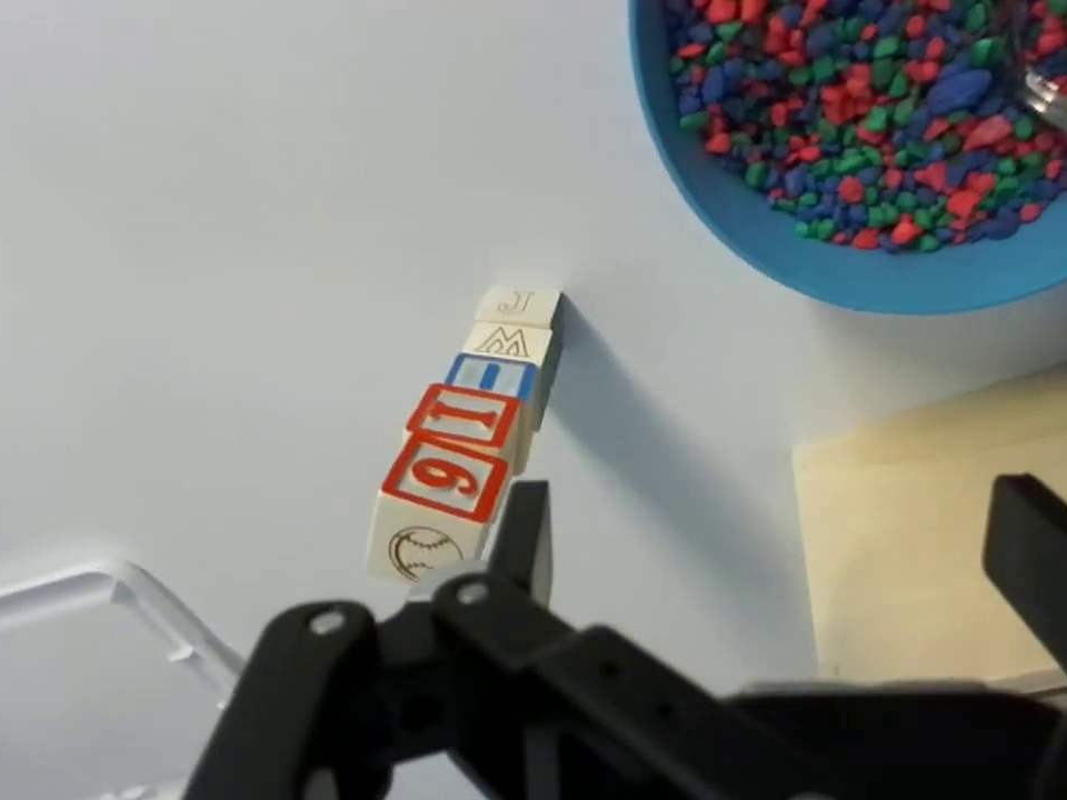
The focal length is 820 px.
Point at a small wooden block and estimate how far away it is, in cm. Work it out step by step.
Position in the image: (514, 307)
Edge pixels: (480, 302), (558, 311)
Apparent span = √((558 − 480)² + (311 − 302)²) = 79 px
True span ≈ 3.2 cm
Distance = focal length × true span / apparent span = 820 × 3.2 / 79 = 33.2 cm
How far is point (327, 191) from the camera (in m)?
0.327
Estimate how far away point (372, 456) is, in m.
0.404
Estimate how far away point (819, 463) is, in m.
0.360
